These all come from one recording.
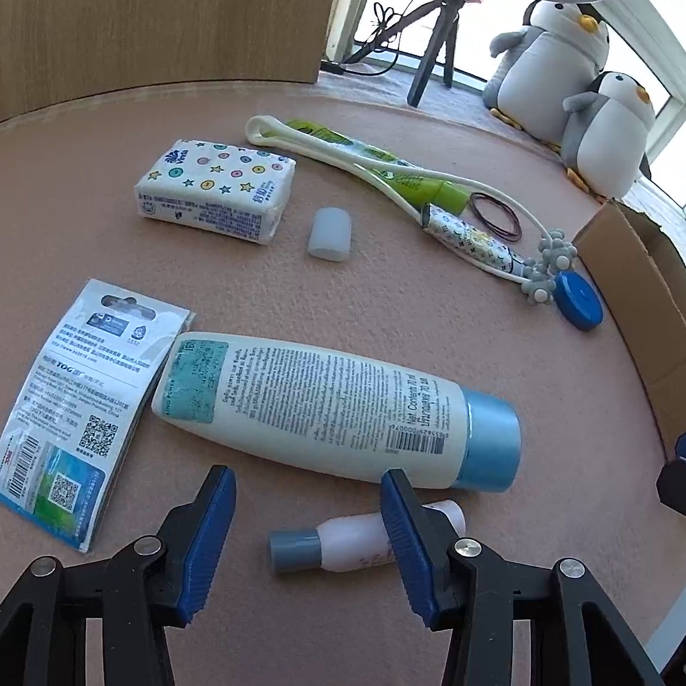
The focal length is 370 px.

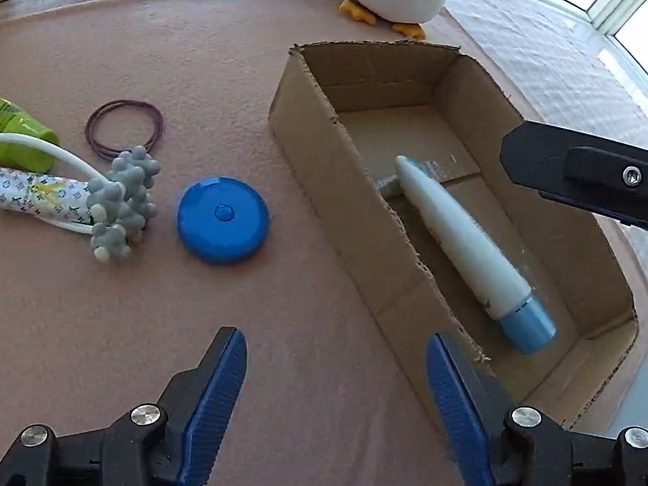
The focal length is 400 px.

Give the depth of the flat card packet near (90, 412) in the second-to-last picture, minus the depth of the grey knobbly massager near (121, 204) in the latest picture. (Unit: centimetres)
-3.1 centimetres
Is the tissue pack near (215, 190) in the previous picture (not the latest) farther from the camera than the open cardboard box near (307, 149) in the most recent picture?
no
